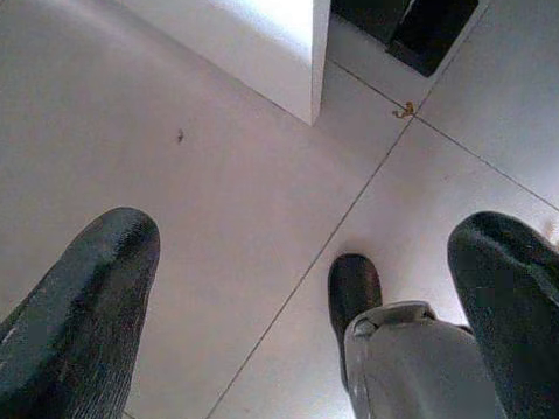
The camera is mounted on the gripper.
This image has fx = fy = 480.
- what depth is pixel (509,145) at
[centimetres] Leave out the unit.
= 62.2
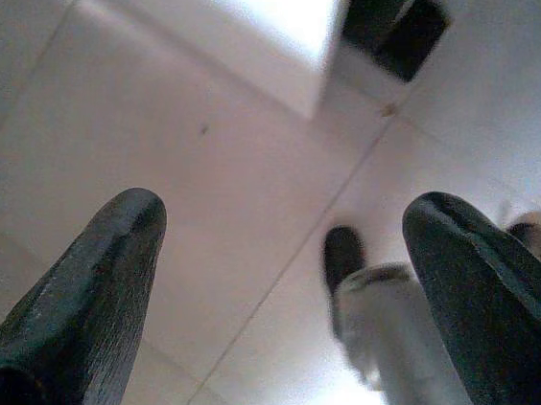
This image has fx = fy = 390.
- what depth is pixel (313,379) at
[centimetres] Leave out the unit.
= 65.6
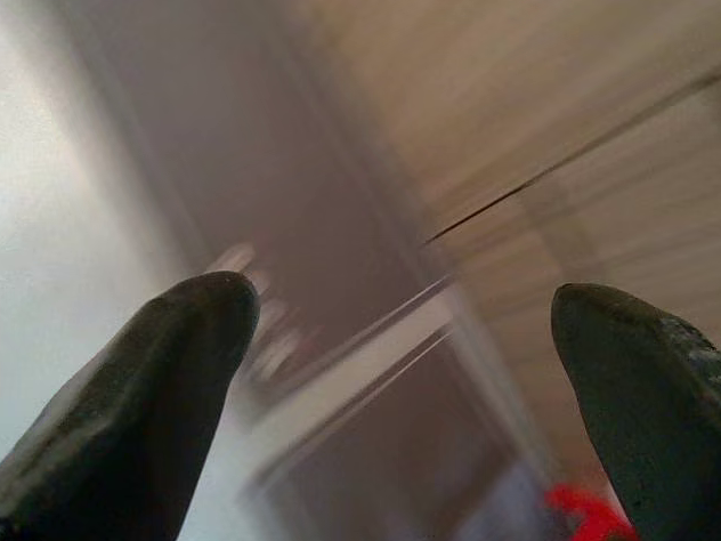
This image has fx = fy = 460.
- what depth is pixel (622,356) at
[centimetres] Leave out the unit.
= 7.4
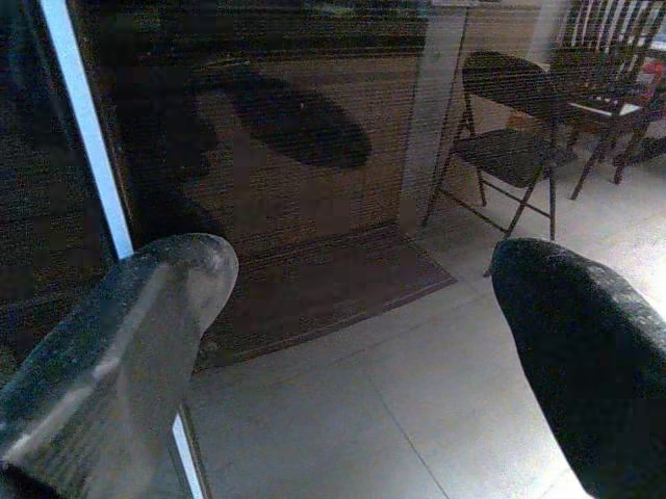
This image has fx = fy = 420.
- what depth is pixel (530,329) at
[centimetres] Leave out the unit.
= 8.5
